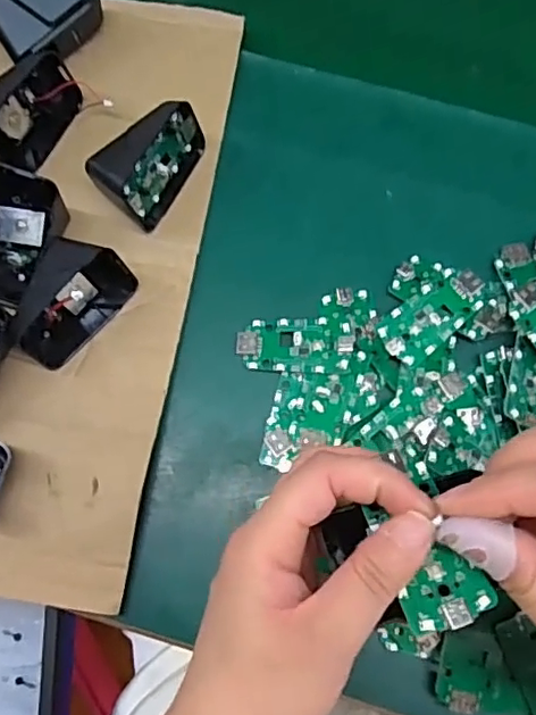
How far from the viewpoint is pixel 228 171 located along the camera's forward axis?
39.4cm

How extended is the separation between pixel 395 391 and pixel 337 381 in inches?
1.28

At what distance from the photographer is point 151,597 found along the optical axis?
1.089 ft

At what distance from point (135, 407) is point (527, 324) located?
0.714ft

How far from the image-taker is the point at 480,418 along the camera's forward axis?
339 millimetres

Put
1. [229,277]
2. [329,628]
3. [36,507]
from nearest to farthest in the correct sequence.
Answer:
[329,628] → [36,507] → [229,277]

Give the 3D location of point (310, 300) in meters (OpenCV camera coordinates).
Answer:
(0.025, -0.033, 0.371)

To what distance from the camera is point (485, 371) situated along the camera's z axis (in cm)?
35.3

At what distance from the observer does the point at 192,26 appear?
41.4 centimetres

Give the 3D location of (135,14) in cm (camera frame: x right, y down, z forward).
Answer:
(-8.5, -22.0, 41.7)

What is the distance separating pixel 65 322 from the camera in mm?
364

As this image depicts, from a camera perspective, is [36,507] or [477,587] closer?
[477,587]

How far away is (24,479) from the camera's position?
1.124ft

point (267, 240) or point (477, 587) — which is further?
point (267, 240)

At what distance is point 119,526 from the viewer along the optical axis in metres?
0.327

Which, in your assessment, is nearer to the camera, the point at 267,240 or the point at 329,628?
the point at 329,628

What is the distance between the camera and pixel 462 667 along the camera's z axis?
309 millimetres

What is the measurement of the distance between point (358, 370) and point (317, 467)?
0.136 metres

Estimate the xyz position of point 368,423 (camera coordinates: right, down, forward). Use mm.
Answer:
(54, 35, 341)

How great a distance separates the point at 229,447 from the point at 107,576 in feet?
0.300

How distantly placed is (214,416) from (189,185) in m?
0.141

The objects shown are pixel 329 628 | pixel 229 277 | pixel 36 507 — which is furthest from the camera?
pixel 229 277

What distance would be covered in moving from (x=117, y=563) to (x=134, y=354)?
0.367ft
